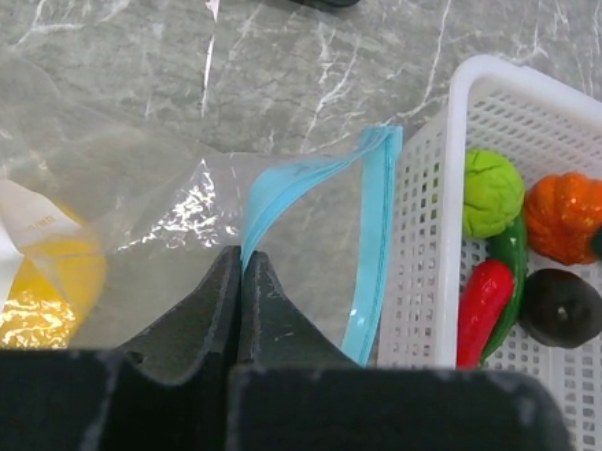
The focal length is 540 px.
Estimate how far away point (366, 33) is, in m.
0.44
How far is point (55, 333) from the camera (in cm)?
24.5
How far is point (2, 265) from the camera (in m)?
0.24
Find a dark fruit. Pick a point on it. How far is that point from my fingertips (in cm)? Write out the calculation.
Where the fingertips would meet: at (248, 262), depth ≈ 14.9 cm
Dark fruit: at (565, 311), depth ≈ 40.6 cm
Forward = object depth - fingertip depth = 40.6 - 14.9 = 25.7 cm
Right of the fingertips ≈ 23.2 cm
Down from the fingertips ≈ 6.9 cm
Distance = √(forward² + right² + down²) = √(25.7² + 23.2² + 6.9²) = 35.3 cm
